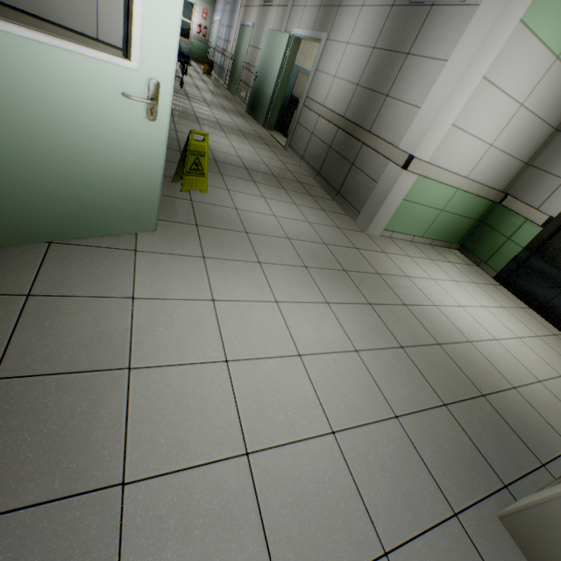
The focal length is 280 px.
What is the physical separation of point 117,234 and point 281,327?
140 cm

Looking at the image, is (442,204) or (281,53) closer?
(442,204)

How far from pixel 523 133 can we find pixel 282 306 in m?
4.36

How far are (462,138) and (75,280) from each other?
14.6 feet

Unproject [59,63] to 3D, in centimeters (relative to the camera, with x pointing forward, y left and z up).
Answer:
(133, 105, 103)

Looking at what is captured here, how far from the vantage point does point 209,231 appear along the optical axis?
2.65 metres

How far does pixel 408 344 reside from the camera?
7.89ft

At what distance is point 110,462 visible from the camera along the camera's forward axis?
3.60 ft

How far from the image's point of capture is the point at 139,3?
138 cm

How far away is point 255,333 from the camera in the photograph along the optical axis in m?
1.88

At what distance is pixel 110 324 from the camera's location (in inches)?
61.1

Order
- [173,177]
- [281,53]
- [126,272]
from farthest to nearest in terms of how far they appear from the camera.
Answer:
1. [281,53]
2. [173,177]
3. [126,272]

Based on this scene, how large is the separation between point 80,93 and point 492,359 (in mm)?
3738

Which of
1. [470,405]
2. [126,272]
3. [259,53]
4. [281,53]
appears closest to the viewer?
[126,272]

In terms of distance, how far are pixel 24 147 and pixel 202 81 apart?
38.5 ft

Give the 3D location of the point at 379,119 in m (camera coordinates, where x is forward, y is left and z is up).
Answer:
(4.04, -1.42, 2.32)

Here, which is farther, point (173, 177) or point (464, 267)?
point (464, 267)

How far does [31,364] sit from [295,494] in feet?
4.33

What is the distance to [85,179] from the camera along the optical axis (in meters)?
1.72

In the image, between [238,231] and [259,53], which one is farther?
[259,53]

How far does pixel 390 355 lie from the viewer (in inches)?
86.7

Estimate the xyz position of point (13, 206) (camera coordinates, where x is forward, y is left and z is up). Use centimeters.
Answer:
(156, 149, 41)

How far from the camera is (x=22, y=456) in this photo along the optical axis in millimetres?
1023
